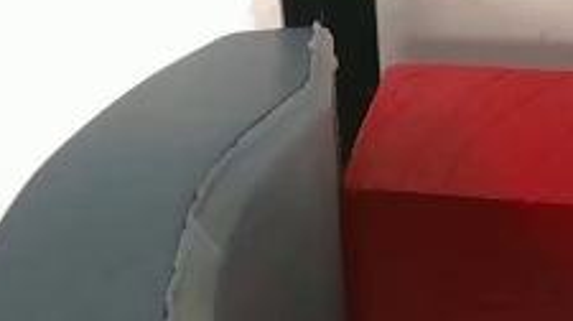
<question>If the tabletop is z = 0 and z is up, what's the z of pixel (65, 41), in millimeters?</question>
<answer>0 millimetres</answer>
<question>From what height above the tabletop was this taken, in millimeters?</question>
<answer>171 millimetres</answer>
